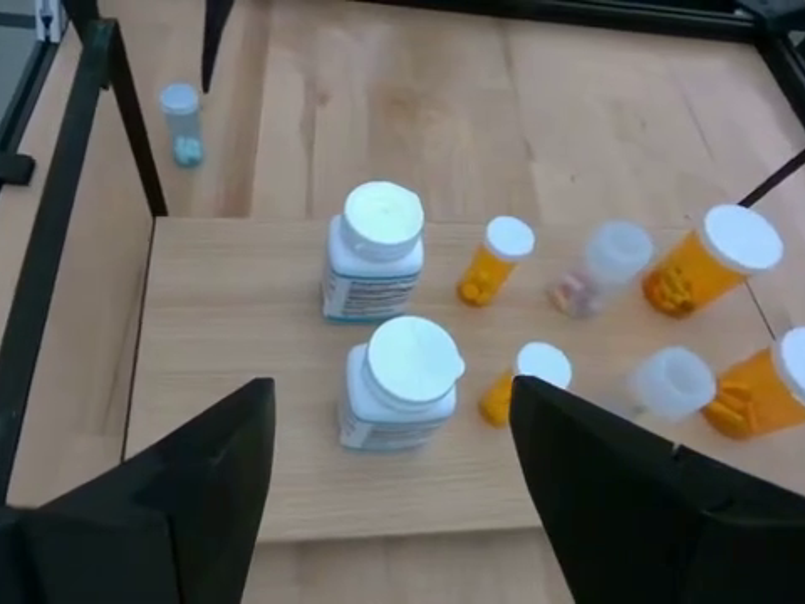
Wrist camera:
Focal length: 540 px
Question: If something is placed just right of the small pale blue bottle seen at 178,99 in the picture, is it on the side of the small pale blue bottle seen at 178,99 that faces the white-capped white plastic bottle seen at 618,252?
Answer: Yes.

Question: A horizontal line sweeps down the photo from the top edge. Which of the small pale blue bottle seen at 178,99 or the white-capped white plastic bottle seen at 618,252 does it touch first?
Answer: The small pale blue bottle.

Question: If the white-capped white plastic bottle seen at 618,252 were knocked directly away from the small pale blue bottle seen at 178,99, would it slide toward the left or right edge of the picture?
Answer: Right.

